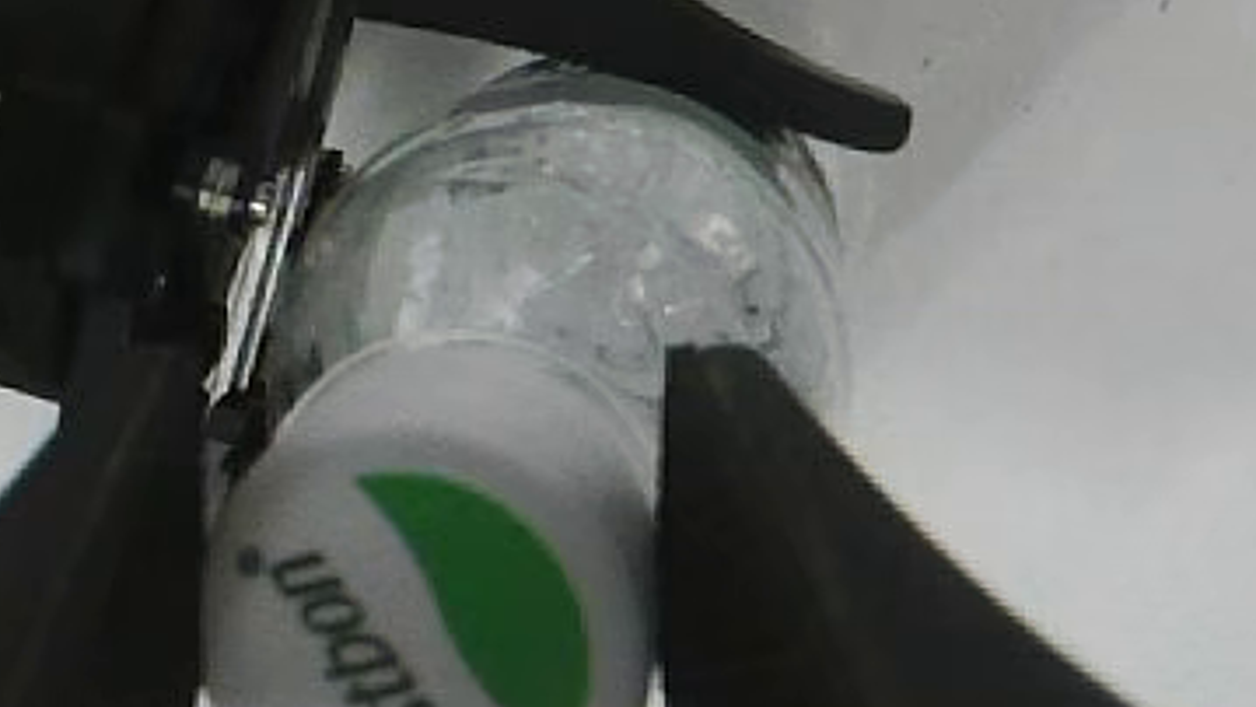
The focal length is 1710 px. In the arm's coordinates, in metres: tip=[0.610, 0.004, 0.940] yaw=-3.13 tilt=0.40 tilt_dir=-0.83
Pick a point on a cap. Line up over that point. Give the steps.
Cap: pixel (432, 652)
Where the gripper would land: (439, 481)
Error right in the image ≈ 0.004 m
Error up in the image ≈ -0.004 m
Image right, in the arm's axes = (cos(yaw), sin(yaw)) = (cos(-3.13), sin(-3.13)) = (-1.000, -0.012)
Image up, in the arm's axes = (-sin(yaw), cos(yaw)) = (0.012, -1.000)
Move = error right × image right + error up × image up = 0.004 × (-1.000, -0.012) + (-0.004) × (0.012, -1.000) = (-0.004, 0.004) m
New position = tip + move = (0.610, 0.004) + (-0.004, 0.004) = (0.606, 0.008) m
Length of the move = √((-0.004)² + 0.004²) = 0.006 m
Lined up before the move (within 0.02 m)? 0.006 < 0.02, so yes
